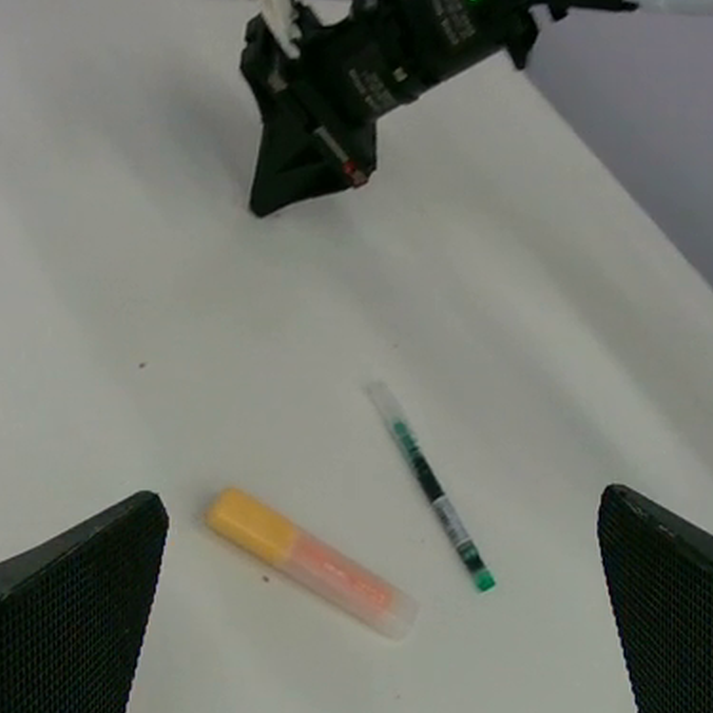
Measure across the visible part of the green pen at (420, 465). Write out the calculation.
Physical size ~ 14.4 cm
Endpoints: (375, 383), (488, 587)
Apparent size = sqrt((488 - 375)**2 + (587 - 383)**2) = 233 px
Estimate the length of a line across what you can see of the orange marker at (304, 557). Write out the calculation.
Physical size ~ 11.8 cm
Endpoints: (214, 502), (411, 624)
Apparent size = sqrt((411 - 214)**2 + (624 - 502)**2) = 232 px
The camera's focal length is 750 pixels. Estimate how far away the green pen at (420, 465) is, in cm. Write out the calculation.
Depth = focal length * physical size / apparent size = 750 * 14.4 / 233 = 46.4 cm
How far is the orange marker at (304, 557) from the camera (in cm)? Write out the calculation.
Depth = focal length * physical size / apparent size = 750 * 11.8 / 232 = 38.1 cm
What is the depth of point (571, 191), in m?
0.721
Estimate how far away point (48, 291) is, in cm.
41.2
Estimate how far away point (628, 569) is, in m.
0.131
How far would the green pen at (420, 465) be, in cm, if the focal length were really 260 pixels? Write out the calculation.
Depth = focal length * physical size / apparent size = 260 * 14.4 / 233 = 16.1 cm
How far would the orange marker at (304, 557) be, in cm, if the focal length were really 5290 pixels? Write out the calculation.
Depth = focal length * physical size / apparent size = 5290 * 11.8 / 232 = 269.1 cm
